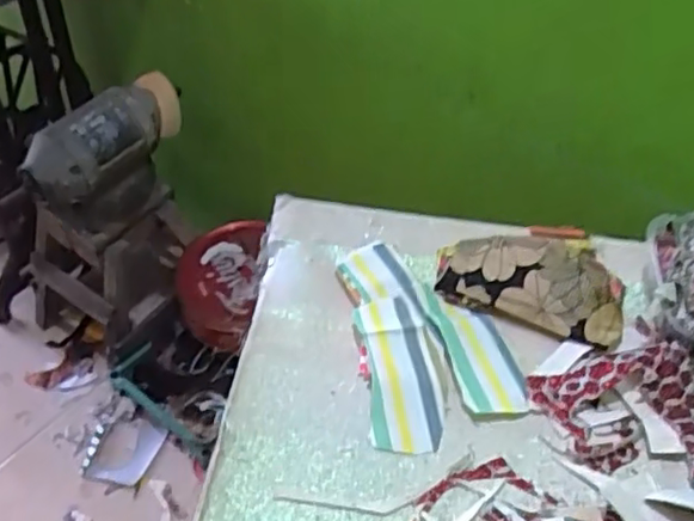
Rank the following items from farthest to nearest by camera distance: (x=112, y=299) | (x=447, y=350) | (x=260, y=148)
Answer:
(x=260, y=148)
(x=112, y=299)
(x=447, y=350)

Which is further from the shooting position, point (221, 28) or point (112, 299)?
point (112, 299)

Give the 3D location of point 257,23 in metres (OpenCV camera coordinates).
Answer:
(-0.143, -0.378, 1.198)

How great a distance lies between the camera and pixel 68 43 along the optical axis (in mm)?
1350

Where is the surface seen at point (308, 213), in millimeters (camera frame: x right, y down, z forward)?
(-36, -44, 709)

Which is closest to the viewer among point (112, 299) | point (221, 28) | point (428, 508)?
point (428, 508)

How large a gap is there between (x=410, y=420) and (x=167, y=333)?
3.287 ft

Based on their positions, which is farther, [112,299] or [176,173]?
[176,173]

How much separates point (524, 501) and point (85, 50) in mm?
1160

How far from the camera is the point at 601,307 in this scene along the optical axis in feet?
1.992

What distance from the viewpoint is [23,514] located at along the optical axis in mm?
1265

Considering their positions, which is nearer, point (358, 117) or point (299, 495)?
point (299, 495)

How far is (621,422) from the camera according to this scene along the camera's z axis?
1.866ft

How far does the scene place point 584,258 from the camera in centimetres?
62.6

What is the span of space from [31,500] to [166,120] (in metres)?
0.695

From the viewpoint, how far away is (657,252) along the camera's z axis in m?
0.646

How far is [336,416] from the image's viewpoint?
1.860ft

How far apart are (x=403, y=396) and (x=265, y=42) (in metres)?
0.839

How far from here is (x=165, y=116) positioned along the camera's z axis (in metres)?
1.290

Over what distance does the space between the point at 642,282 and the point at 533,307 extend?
110mm

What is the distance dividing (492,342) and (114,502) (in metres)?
0.922

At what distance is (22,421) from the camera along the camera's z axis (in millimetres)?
1396

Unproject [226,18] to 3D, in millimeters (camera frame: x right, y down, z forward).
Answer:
(-192, -384, 1190)
